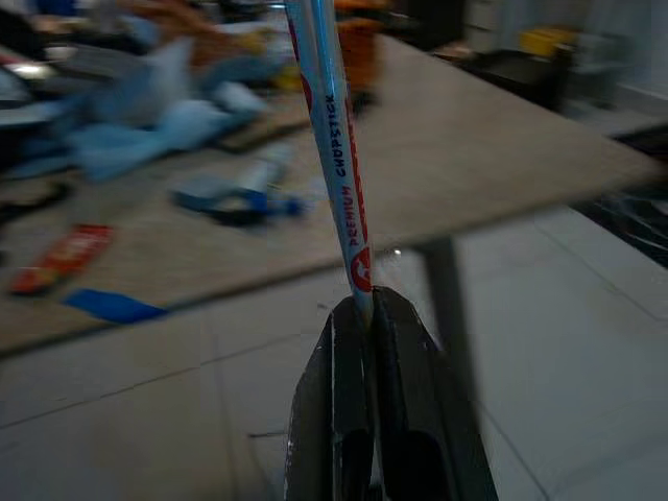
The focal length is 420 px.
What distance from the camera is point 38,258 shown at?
0.893ft

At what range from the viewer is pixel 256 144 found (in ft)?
1.26

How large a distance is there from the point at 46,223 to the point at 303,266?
0.670ft

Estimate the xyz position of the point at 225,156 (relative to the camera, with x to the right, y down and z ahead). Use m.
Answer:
(-0.095, -0.080, 0.373)

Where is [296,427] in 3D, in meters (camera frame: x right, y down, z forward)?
(-0.006, 0.030, 0.069)

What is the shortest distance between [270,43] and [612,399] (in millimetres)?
897

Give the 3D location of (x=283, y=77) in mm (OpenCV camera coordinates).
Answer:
(-64, -214, 532)

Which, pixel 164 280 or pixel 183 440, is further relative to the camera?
pixel 183 440

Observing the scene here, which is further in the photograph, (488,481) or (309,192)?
(309,192)

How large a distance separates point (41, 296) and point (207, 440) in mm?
685

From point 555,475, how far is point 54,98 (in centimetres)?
94.7

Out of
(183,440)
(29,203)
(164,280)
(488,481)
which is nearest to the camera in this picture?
(488,481)

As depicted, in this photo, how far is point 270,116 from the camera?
0.43 metres

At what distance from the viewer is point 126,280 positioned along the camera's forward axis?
0.812 ft

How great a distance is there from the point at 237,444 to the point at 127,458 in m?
0.21

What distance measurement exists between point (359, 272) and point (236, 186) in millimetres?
254

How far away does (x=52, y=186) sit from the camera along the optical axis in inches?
14.05

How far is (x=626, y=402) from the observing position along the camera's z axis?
826 mm

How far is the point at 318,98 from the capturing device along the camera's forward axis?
0.250 feet

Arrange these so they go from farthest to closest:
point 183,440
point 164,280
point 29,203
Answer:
point 183,440 → point 29,203 → point 164,280

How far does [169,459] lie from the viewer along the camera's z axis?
805 mm

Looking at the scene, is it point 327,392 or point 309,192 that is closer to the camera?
point 327,392

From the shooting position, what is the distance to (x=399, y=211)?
0.28 metres
